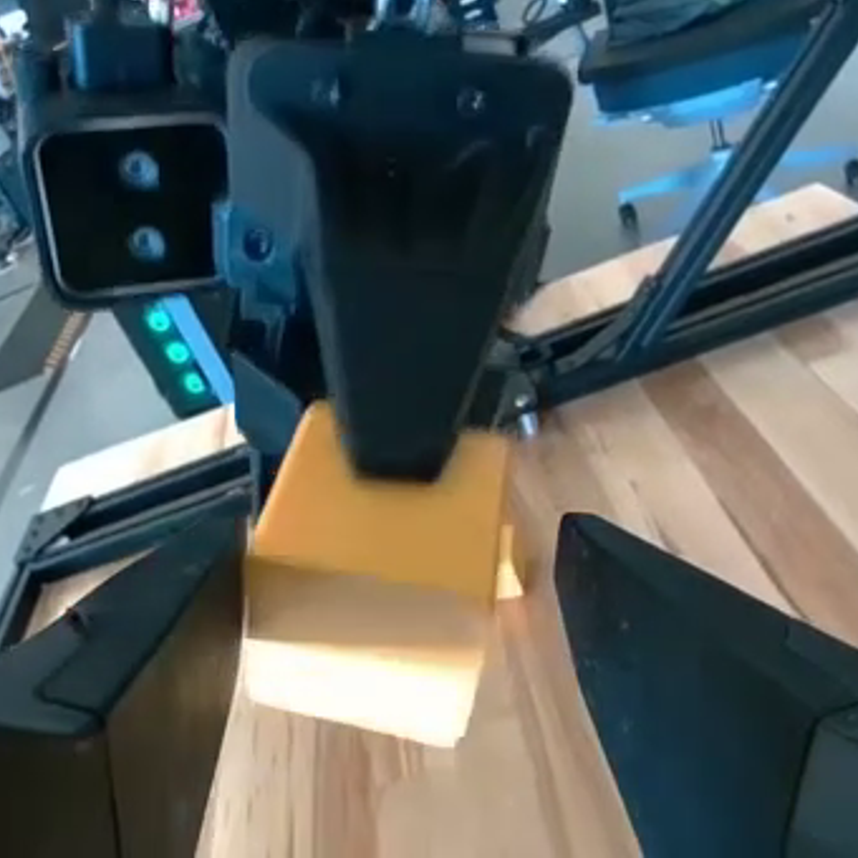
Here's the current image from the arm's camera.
What is the Euclidean distance from the gripper fingertips to the orange held block at (374,579)? -> Approx. 0.8 centimetres
